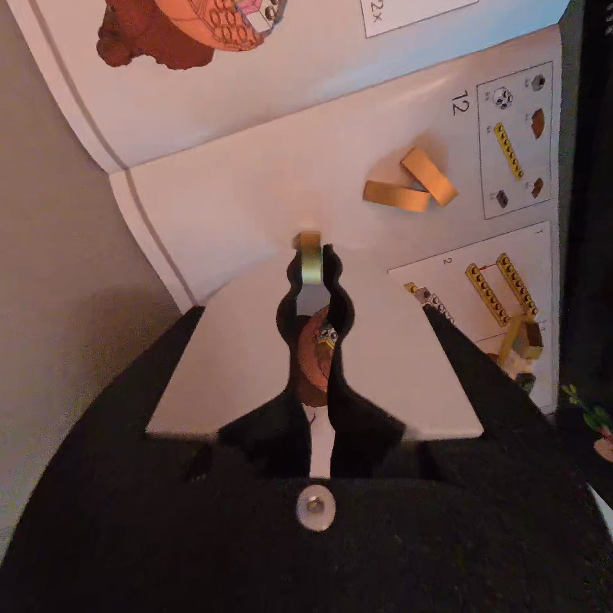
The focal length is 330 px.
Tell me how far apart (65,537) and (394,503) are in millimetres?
49

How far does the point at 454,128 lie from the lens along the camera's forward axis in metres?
0.124

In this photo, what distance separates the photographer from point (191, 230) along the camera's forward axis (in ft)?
0.446

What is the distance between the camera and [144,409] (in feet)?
0.231

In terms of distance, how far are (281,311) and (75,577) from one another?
0.062m

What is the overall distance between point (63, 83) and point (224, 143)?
0.053 metres

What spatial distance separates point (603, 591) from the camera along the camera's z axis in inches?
1.85

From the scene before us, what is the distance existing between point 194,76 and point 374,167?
2.84 inches

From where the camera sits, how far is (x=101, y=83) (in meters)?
0.108

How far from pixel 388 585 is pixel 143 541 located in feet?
0.109

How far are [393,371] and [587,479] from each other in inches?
7.67

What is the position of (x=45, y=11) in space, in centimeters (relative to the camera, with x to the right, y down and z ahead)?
(-8.1, -9.3, 9.9)

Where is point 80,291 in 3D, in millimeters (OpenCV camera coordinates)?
(-95, -8, 145)

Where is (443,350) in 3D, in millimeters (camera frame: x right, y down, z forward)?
(33, 10, 81)

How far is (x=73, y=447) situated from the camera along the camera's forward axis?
0.065 meters

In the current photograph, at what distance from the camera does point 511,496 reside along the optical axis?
0.056 meters

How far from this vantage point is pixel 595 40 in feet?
0.353

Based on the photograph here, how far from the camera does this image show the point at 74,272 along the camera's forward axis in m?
0.141
